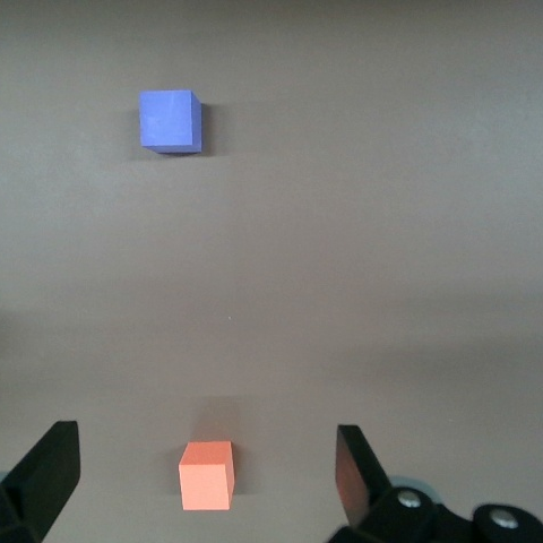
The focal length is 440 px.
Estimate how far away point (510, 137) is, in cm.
51.6
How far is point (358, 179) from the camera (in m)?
0.538
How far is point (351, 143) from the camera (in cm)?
53.3
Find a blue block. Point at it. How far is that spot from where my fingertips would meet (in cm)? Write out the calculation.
Where the fingertips would meet: pixel (211, 432), depth ≈ 16.4 cm
Blue block: pixel (171, 113), depth ≈ 48.9 cm
Ahead = object depth − fingertip depth = 48.9 − 16.4 = 32.5 cm
Right of the fingertips ≈ -6.6 cm
Down from the fingertips ≈ -23.8 cm
Total distance = √(ahead² + right² + down²) = √(32.5² + (-6.6)² + (-23.8)²) = 40.8 cm
